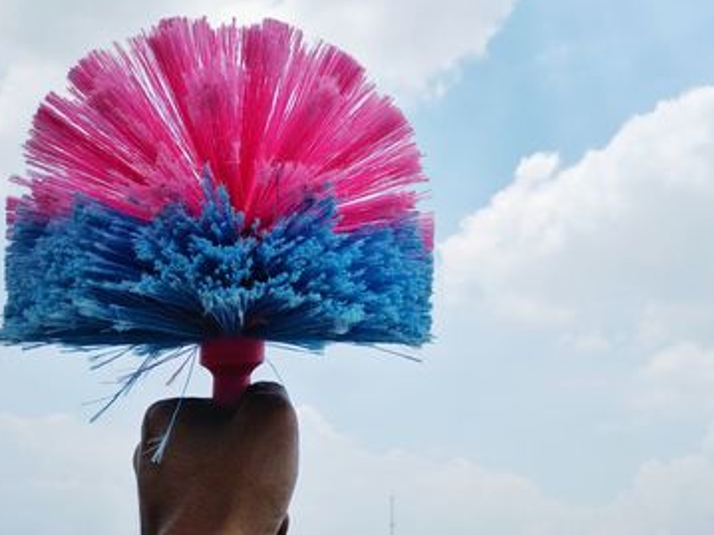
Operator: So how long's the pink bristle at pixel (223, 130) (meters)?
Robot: 0.188 metres
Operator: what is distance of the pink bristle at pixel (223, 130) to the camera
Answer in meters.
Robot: 0.778 metres
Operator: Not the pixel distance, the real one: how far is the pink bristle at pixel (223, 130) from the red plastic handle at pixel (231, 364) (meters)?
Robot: 0.116 metres
